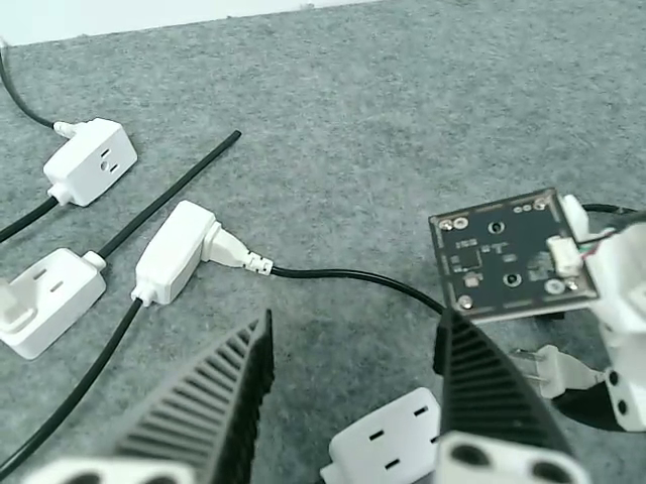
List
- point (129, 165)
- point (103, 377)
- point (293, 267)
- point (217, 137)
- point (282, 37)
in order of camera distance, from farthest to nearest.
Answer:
point (282, 37), point (217, 137), point (129, 165), point (293, 267), point (103, 377)

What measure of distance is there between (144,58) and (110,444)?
0.356 meters

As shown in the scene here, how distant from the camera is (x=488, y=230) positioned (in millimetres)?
176

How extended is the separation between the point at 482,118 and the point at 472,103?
0.019 m

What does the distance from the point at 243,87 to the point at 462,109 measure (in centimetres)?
17.0

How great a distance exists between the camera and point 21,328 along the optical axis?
0.203 m

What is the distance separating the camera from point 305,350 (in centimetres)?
22.7

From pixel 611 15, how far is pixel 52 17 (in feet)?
1.724

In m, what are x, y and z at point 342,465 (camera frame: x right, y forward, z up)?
(0.009, 0.181, -0.088)

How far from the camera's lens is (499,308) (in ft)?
0.540

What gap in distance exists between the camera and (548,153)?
0.328m

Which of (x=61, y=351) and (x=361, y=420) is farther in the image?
(x=61, y=351)

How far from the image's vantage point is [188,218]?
23.5 cm

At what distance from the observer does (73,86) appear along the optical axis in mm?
339

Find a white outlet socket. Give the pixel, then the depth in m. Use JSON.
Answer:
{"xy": [389, 448], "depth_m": 0.184}

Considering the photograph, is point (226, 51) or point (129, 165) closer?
point (129, 165)

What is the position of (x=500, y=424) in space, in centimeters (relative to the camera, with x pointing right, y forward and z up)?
(3.2, 8.2, -3.2)

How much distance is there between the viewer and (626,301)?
14.4 centimetres
